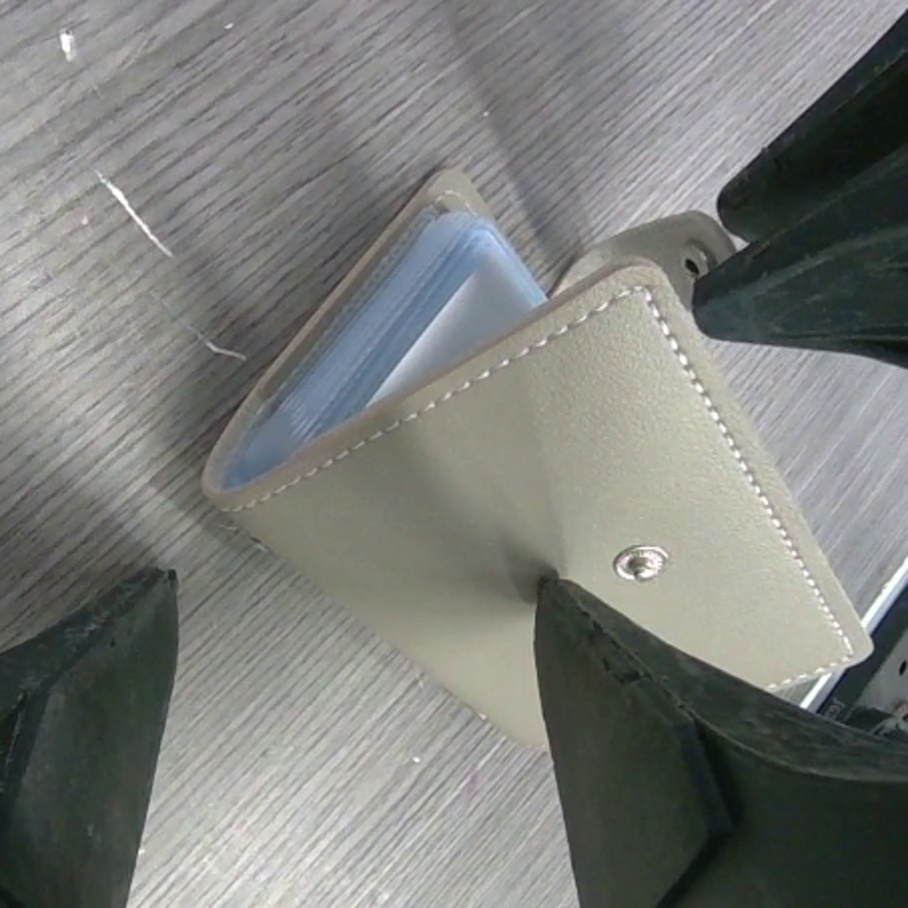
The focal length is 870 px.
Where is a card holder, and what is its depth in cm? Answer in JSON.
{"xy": [488, 439], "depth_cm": 12.8}
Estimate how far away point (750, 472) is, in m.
0.130
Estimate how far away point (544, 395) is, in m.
0.122
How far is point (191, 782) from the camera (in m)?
0.165
